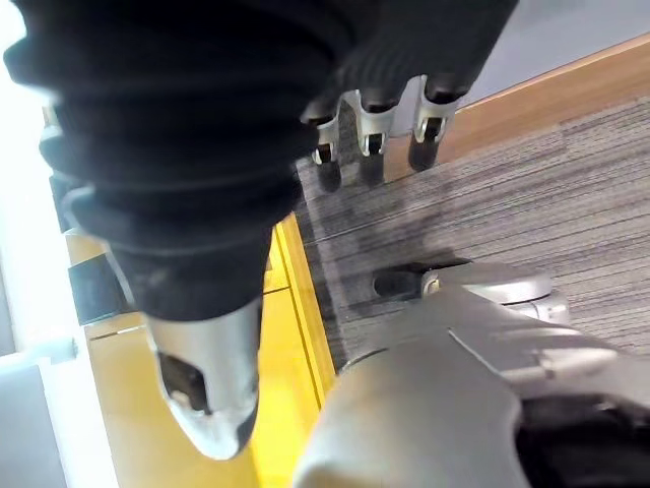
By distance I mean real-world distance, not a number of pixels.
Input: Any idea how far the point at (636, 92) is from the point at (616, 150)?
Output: 9.4 centimeters
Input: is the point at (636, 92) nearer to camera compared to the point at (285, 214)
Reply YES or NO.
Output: NO
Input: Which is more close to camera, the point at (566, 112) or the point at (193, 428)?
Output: the point at (193, 428)
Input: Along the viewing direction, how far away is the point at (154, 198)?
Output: 5.2 centimeters
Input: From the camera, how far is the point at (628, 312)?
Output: 55.3 centimeters
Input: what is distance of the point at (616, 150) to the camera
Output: 54.0 centimeters
